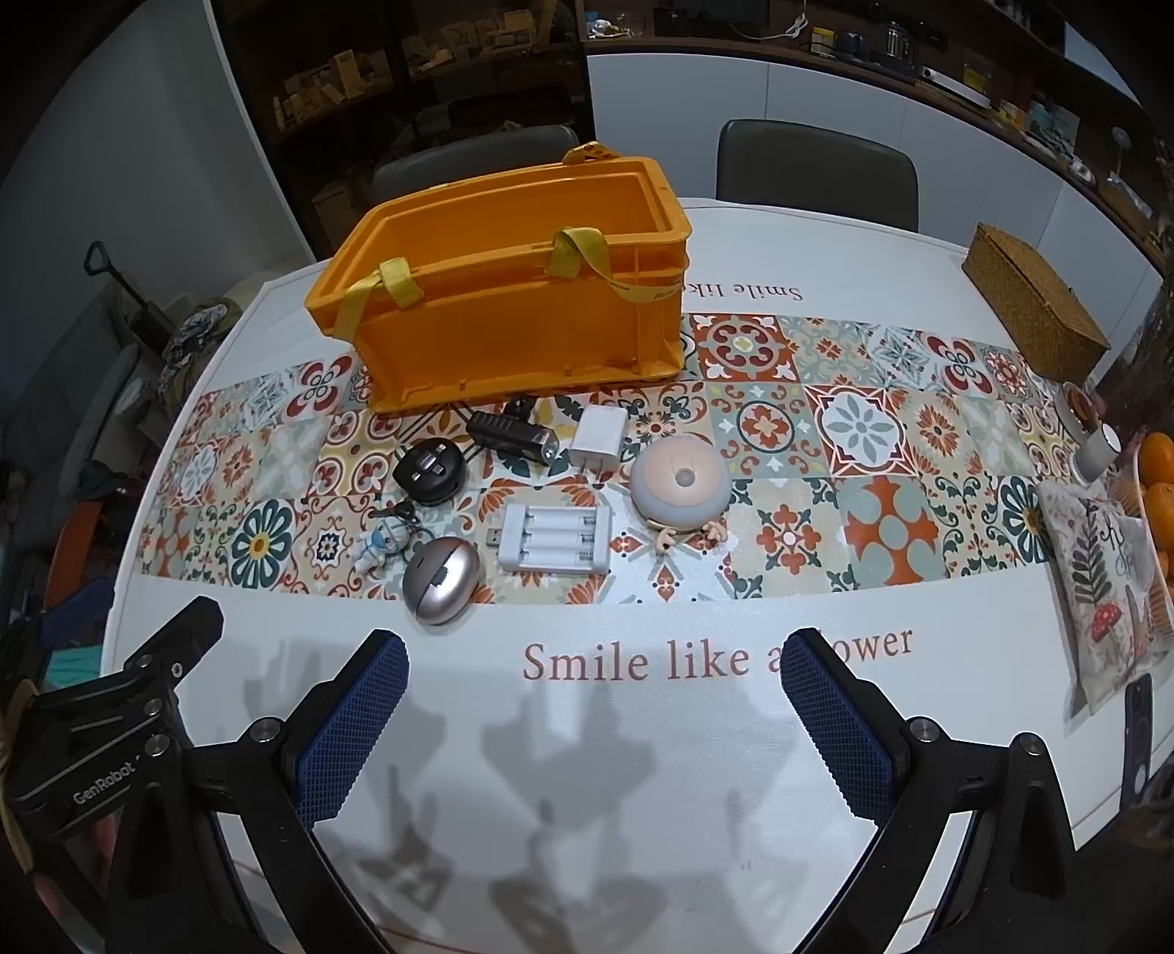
1. Looking from the camera, on which side of the small blue-and-white figurine keychain at <378, 544> would you find the white battery charger at <555, 540>, left or right?
Right.
2. To shift a zoomed-in viewing window from the white battery charger at <555, 540> over to the small blue-and-white figurine keychain at <378, 544>, would the window move left or right?
Left.
